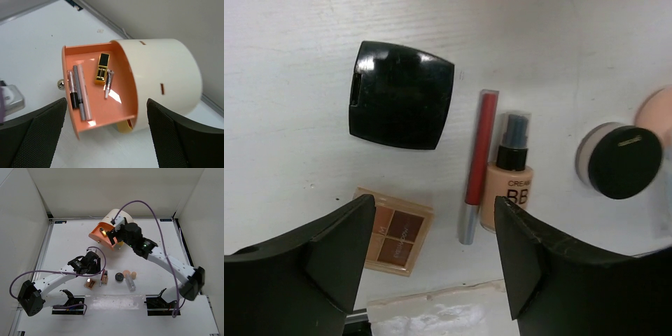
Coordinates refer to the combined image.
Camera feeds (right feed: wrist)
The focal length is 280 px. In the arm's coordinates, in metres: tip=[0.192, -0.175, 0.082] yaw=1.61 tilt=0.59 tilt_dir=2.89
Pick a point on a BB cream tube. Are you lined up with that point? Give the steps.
BB cream tube: pixel (508, 185)
Going straight down, the gripper lands at: (419, 160)
Gap right in the picture ≈ 0.064 m
Gap up in the picture ≈ -0.013 m
Picture right, in the arm's axes = (cos(yaw), sin(yaw)) = (cos(1.61), sin(1.61)) = (-0.039, 0.999)
Picture up, in the arm's axes = (-sin(yaw), cos(yaw)) = (-0.999, -0.039)
Move = gap right × picture right + gap up × picture up = 0.064 × (-0.039, 0.999) + (-0.013) × (-0.999, -0.039) = (0.010, 0.064) m
New position = tip + move = (0.192, -0.175) + (0.010, 0.064) = (0.202, -0.111) m
Length of the move = √(0.010² + 0.064²) = 0.065 m
Lined up (within 0.02 m)? 0.065 ≥ 0.02, so no
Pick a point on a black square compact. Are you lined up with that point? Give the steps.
Black square compact: pixel (400, 94)
Going straight down, the gripper lands at: (419, 160)
Gap right in the picture ≈ -0.012 m
Gap up in the picture ≈ 0.053 m
Picture right, in the arm's axes = (cos(yaw), sin(yaw)) = (cos(1.61), sin(1.61)) = (-0.039, 0.999)
Picture up, in the arm's axes = (-sin(yaw), cos(yaw)) = (-0.999, -0.039)
Move = gap right × picture right + gap up × picture up = -0.012 × (-0.039, 0.999) + 0.053 × (-0.999, -0.039) = (-0.052, -0.014) m
New position = tip + move = (0.192, -0.175) + (-0.052, -0.014) = (0.140, -0.189) m
Length of the move = √((-0.052)² + (-0.014)²) = 0.054 m
Lined up (within 0.02 m)? 0.054 ≥ 0.02, so no
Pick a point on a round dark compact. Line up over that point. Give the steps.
Round dark compact: pixel (621, 160)
Going straight down, the gripper lands at: (419, 160)
Gap right in the picture ≈ 0.162 m
Gap up in the picture ≈ 0.001 m
Picture right, in the arm's axes = (cos(yaw), sin(yaw)) = (cos(1.61), sin(1.61)) = (-0.039, 0.999)
Picture up, in the arm's axes = (-sin(yaw), cos(yaw)) = (-0.999, -0.039)
Move = gap right × picture right + gap up × picture up = 0.162 × (-0.039, 0.999) + 0.001 × (-0.999, -0.039) = (-0.007, 0.162) m
New position = tip + move = (0.192, -0.175) + (-0.007, 0.162) = (0.185, -0.013) m
Length of the move = √((-0.007)² + 0.162²) = 0.162 m
Lined up before moving (within 0.02 m)? 0.162 ≥ 0.02, so no
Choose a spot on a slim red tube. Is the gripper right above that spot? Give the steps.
Slim red tube: pixel (477, 165)
Going straight down, the gripper lands at: (419, 160)
Gap right in the picture ≈ 0.046 m
Gap up in the picture ≈ -0.003 m
Picture right, in the arm's axes = (cos(yaw), sin(yaw)) = (cos(1.61), sin(1.61)) = (-0.039, 0.999)
Picture up, in the arm's axes = (-sin(yaw), cos(yaw)) = (-0.999, -0.039)
Move = gap right × picture right + gap up × picture up = 0.046 × (-0.039, 0.999) + (-0.003) × (-0.999, -0.039) = (0.001, 0.046) m
New position = tip + move = (0.192, -0.175) + (0.001, 0.046) = (0.193, -0.129) m
Length of the move = √(0.001² + 0.046²) = 0.046 m
Lined up (within 0.02 m)? 0.046 ≥ 0.02, so no
